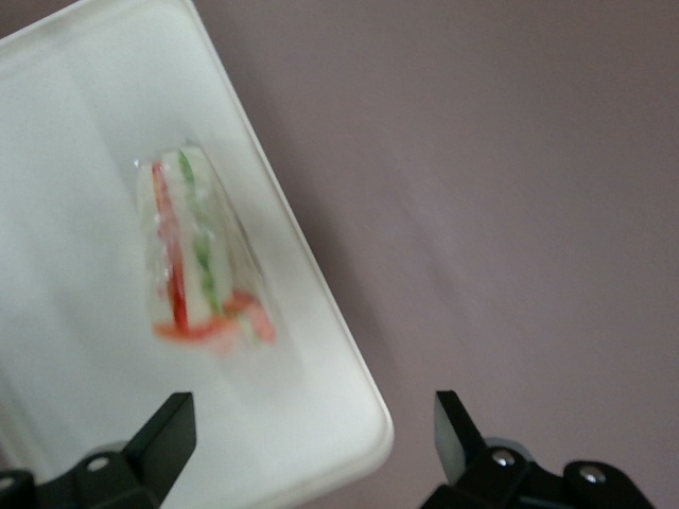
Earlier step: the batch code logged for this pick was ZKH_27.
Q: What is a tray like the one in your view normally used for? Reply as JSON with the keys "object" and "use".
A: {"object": "tray", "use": "holding or carrying items"}
Q: What's the z-distance of the tray near (86, 127) from the camera? [cm]
A: Somewhere near 29 centimeters.
Q: So how far away from us is the sandwich near (196, 256) in this picture? [cm]
A: Around 22 centimeters.
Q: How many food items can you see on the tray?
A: There is one food item on the tray.
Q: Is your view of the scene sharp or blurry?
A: The view is somewhat blurry, including the item on the tray.
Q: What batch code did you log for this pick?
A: ZKH_27
